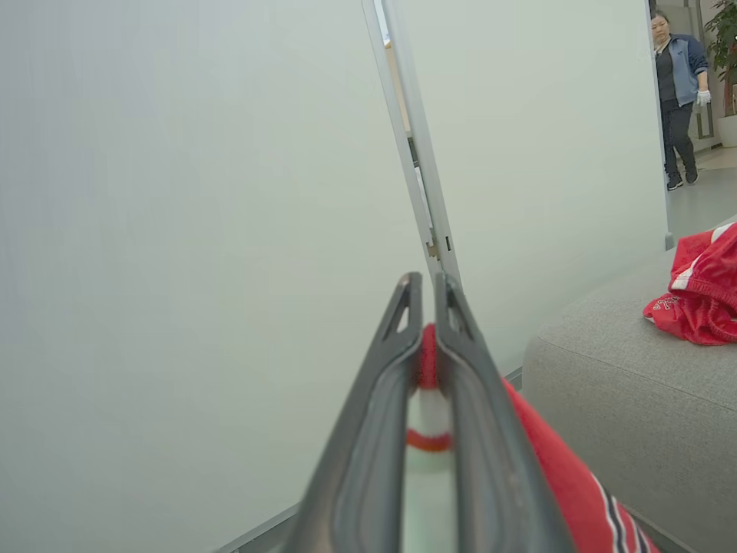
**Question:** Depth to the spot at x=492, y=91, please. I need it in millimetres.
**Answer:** 866 mm

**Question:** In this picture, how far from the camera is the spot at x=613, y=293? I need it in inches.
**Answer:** 25.2 in

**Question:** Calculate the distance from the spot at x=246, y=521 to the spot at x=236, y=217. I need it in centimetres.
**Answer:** 58.7 cm

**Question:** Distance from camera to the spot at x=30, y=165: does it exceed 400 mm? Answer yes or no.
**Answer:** yes

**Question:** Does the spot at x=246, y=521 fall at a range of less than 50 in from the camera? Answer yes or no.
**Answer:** yes

